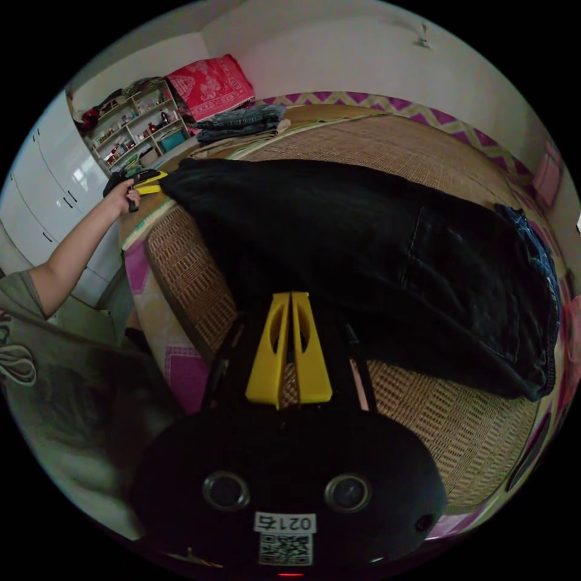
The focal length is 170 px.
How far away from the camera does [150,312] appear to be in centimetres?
24.5

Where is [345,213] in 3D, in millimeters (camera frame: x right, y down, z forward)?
(70, -108, 207)

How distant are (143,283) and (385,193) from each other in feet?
1.572

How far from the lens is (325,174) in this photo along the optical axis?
0.875 ft

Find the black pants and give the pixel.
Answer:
(363,242)

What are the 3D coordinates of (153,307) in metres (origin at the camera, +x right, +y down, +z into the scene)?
(-0.247, 0.022, 0.247)

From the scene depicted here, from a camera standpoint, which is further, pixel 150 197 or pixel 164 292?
pixel 150 197

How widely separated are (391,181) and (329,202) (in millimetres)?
145

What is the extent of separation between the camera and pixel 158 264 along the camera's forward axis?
0.903ft

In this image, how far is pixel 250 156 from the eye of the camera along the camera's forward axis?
0.390 metres

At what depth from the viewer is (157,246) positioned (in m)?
0.299

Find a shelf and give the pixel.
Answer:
(133, 130)

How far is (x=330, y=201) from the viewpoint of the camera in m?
0.222

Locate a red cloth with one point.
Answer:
(209, 85)

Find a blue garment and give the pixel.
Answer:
(538, 242)

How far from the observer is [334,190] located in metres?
0.237

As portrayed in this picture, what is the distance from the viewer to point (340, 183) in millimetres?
248

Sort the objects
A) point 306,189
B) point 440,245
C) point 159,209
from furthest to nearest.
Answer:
point 159,209 > point 306,189 > point 440,245

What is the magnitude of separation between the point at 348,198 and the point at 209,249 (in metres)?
0.230

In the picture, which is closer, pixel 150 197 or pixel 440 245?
pixel 440 245

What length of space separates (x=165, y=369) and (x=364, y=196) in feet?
1.296
